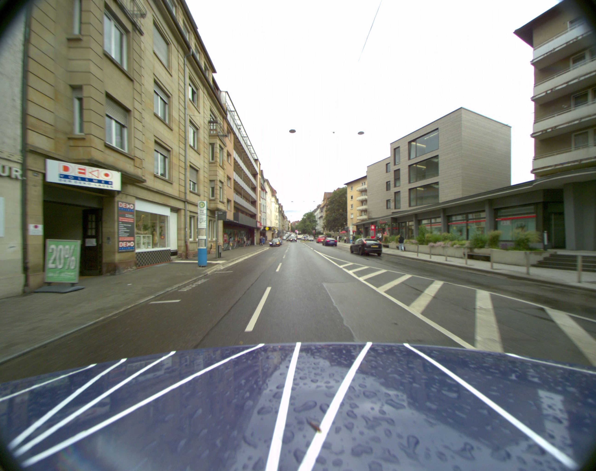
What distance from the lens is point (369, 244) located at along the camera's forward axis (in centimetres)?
1638

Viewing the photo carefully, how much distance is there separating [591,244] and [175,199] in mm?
23654

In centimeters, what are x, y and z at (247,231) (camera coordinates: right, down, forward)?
(-914, -120, 3672)

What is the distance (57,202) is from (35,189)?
119 centimetres

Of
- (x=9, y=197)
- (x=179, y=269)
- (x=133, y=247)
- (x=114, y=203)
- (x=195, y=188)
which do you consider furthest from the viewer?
(x=195, y=188)

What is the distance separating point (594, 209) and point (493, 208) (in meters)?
5.48

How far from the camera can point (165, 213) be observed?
12.2 metres

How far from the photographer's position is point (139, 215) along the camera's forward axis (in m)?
12.4

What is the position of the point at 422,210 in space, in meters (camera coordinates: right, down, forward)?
(14.26, -3.22, 24.25)

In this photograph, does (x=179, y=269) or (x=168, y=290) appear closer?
(x=168, y=290)

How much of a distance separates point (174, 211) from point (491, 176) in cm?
3626

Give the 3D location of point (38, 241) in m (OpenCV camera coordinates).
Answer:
(-7.55, 0.09, 6.06)

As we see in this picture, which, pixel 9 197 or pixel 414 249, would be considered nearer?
pixel 9 197

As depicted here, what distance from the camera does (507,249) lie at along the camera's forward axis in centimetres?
1155

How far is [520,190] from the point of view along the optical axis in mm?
13694

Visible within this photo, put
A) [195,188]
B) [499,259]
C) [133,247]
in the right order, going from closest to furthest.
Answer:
1. [133,247]
2. [499,259]
3. [195,188]

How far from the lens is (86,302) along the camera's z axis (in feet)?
18.7

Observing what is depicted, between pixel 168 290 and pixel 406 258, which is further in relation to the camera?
pixel 406 258

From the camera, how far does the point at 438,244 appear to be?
17423 mm

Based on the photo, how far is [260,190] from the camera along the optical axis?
4289 cm

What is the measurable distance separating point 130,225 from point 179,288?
14.9 ft

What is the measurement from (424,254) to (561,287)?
39.4 feet

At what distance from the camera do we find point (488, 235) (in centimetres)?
1344
